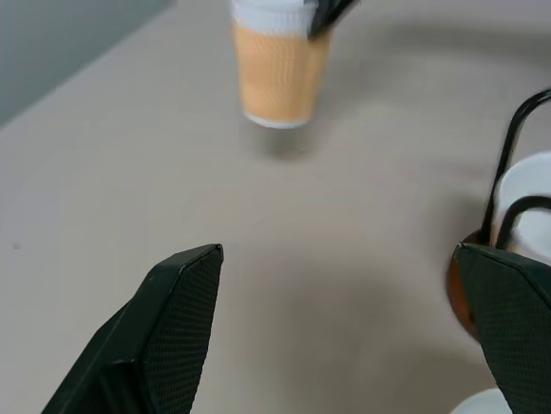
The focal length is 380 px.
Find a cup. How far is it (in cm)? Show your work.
Position in the image: (281, 65)
Edges: (238, 63), (325, 63)
Size in pixels = 325 − 238 = 87 px
Physical size ≈ 6.3 cm
Depth = focal length × physical size / size in pixels = 380 × 6.3 / 87 = 27.5 cm
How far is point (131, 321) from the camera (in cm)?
6.4
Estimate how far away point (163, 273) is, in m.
0.076
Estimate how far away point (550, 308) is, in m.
0.067
